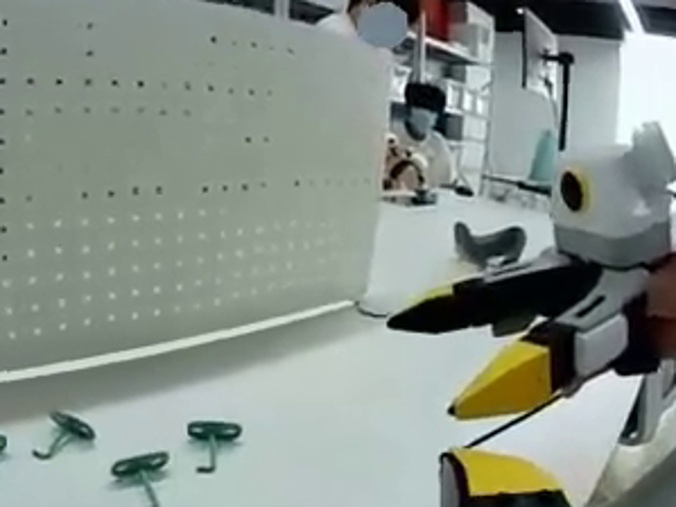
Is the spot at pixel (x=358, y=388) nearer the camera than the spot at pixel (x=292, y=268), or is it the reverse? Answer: The spot at pixel (x=358, y=388)
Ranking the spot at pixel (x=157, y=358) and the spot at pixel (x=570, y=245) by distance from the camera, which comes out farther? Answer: The spot at pixel (x=157, y=358)
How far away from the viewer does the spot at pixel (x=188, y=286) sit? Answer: About 19.4 in
